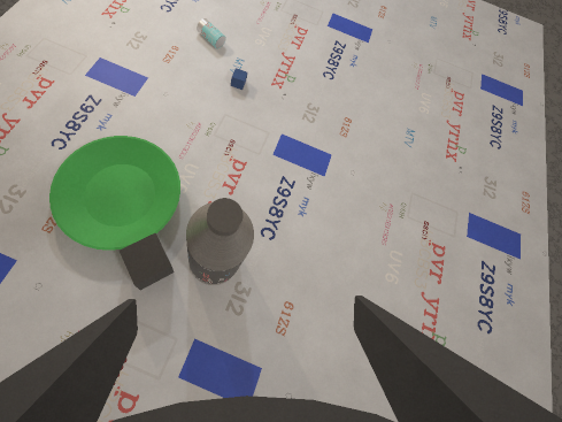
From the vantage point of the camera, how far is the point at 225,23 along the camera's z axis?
0.59 m

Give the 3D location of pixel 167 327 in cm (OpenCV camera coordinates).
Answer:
(-13.9, 13.9, 39.9)

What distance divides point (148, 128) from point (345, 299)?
376mm

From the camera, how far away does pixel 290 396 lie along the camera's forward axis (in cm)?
41.0

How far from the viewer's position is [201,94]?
52.2 cm

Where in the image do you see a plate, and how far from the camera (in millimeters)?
(114,192), 432 millimeters

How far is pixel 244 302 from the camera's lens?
43.1 cm

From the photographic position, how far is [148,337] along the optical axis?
0.39 meters

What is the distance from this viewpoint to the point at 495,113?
660mm

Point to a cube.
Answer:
(238, 78)

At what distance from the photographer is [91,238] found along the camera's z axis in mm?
393

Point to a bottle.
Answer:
(218, 245)

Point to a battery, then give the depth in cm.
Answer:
(210, 33), 54.1 cm

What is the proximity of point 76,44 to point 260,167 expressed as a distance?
37.0 centimetres

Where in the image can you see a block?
(146, 261)

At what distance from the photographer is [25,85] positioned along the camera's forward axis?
455 millimetres

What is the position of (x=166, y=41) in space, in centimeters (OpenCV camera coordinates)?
(-20.2, -29.6, 54.2)

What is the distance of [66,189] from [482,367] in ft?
1.95

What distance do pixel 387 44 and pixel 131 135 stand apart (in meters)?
0.53
